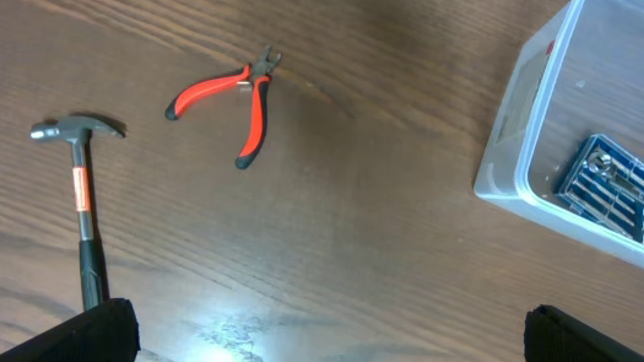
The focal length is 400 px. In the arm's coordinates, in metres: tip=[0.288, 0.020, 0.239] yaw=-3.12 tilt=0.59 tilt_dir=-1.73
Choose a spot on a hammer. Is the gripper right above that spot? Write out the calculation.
Hammer: at (72, 128)
Spot straight below the gripper: (296, 257)
Offset right in the image ≈ -0.185 m
Offset up in the image ≈ 0.104 m
Image right, in the arm's axes = (cos(yaw), sin(yaw)) = (cos(-3.12), sin(-3.12)) = (-1.000, -0.022)
Image up, in the arm's axes = (-sin(yaw), cos(yaw)) = (0.022, -1.000)
Move = offset right × image right + offset up × image up = -0.185 × (-1.000, -0.022) + 0.104 × (0.022, -1.000) = (0.187, -0.100) m
New position = tip + move = (0.288, 0.020) + (0.187, -0.100) = (0.475, -0.080) m
Length of the move = √(0.187² + (-0.100)²) = 0.212 m
Lined up (within 0.02 m)? 0.212 ≥ 0.02, so no
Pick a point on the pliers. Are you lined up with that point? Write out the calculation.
Pliers: at (252, 76)
Spot straight below the gripper: (296, 257)
Offset right in the image ≈ -0.042 m
Offset up in the image ≈ 0.157 m
Image right, in the arm's axes = (cos(yaw), sin(yaw)) = (cos(-3.12), sin(-3.12)) = (-1.000, -0.022)
Image up, in the arm's axes = (-sin(yaw), cos(yaw)) = (0.022, -1.000)
Move = offset right × image right + offset up × image up = -0.042 × (-1.000, -0.022) + 0.157 × (0.022, -1.000) = (0.045, -0.156) m
New position = tip + move = (0.288, 0.020) + (0.045, -0.156) = (0.333, -0.136) m
Length of the move = √(0.045² + (-0.156)²) = 0.162 m
Lined up (within 0.02 m)? 0.162 ≥ 0.02, so no
